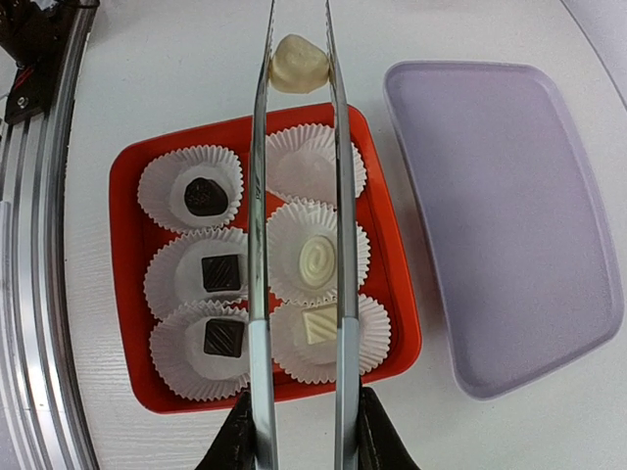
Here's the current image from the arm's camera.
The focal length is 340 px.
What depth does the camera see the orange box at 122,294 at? 0.196m.
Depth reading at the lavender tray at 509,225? 0.260m.
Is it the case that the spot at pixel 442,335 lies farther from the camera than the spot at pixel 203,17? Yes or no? No.
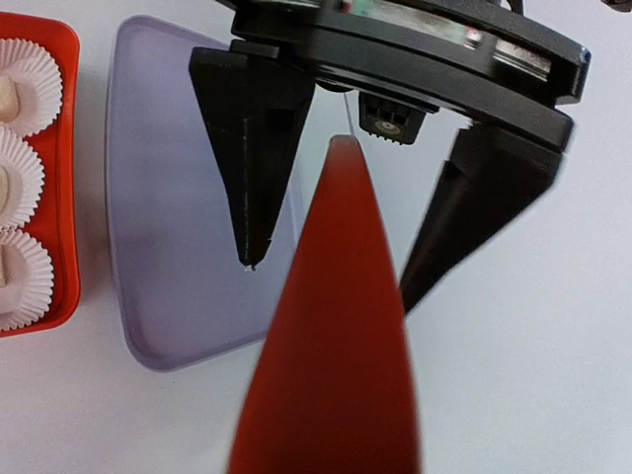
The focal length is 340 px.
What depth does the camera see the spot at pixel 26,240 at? 0.153m.
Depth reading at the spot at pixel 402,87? 0.069m.
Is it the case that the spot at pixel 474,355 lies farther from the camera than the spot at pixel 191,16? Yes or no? Yes.
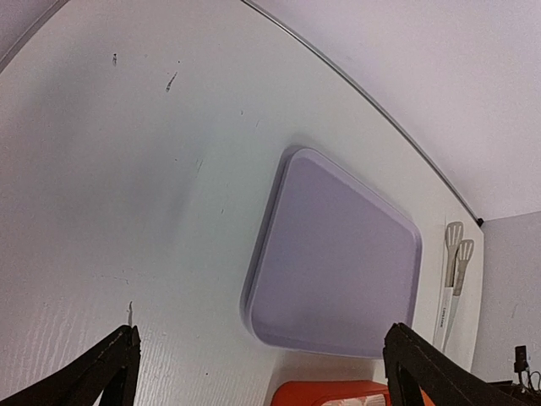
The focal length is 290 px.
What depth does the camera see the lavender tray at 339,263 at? 0.334m.
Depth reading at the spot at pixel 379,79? 0.447m.
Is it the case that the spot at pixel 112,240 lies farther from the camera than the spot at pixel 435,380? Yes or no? Yes.
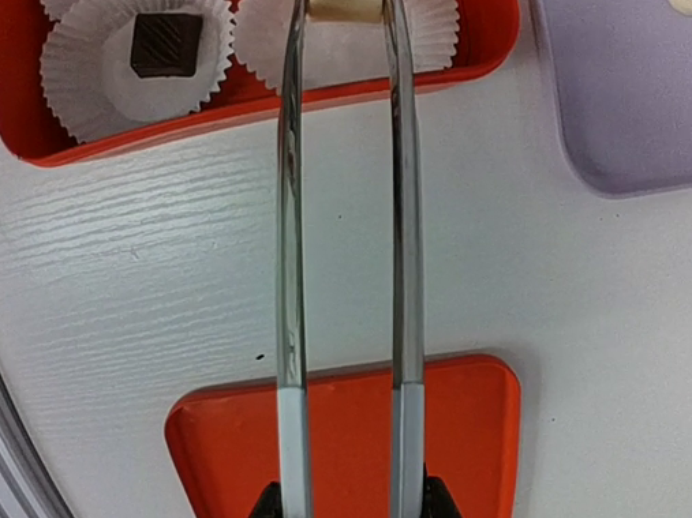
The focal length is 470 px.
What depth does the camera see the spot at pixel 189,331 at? 0.214m.
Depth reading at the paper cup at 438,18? 0.163m.
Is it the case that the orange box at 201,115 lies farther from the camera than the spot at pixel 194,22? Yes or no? No.
